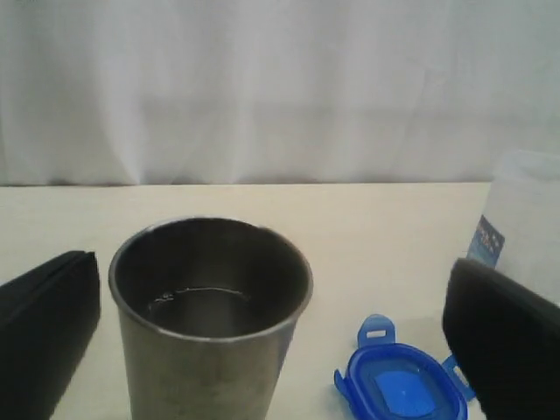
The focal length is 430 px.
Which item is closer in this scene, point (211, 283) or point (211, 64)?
point (211, 283)

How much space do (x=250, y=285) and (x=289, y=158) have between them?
39.0cm

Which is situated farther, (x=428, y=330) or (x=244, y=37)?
(x=244, y=37)

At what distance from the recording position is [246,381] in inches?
7.08

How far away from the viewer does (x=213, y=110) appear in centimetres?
55.7

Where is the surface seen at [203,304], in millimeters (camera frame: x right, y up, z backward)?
(-42, -64, -243)

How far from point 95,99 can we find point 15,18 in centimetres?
10.9

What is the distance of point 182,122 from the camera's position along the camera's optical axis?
0.554 metres

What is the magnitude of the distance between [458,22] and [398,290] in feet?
1.271

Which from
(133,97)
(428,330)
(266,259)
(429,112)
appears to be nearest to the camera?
(266,259)

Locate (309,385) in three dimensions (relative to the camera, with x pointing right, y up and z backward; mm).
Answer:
(23, -147, -328)

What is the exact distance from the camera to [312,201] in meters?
0.603

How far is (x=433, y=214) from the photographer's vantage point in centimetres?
62.0

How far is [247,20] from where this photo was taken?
1.696 ft

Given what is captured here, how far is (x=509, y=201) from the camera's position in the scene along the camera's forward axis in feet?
1.021

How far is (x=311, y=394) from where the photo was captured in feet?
1.052

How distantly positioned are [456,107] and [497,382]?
640 millimetres

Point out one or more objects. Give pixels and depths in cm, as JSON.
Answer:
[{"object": "plain white curtain", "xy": [262, 88], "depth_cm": 56.0}]
